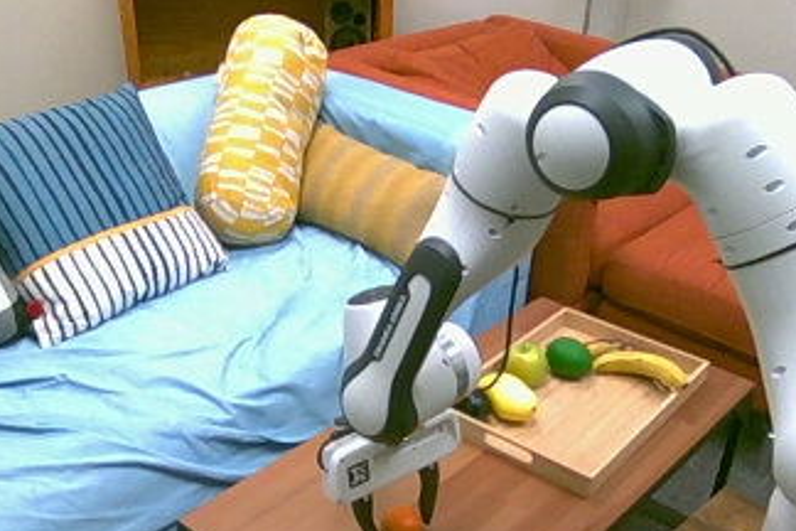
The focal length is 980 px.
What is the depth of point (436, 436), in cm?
126.8
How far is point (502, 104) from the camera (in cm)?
88.7
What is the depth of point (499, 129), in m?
0.891
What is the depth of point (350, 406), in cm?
107.0
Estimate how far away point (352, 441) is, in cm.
120.8
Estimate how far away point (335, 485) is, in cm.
120.0
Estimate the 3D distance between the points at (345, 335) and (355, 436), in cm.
13.3
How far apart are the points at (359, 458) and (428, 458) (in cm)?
10.8
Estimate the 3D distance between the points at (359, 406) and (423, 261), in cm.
18.4
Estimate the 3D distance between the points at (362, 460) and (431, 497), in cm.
14.2
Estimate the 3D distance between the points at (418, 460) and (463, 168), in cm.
43.9
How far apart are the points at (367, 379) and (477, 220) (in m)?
0.213
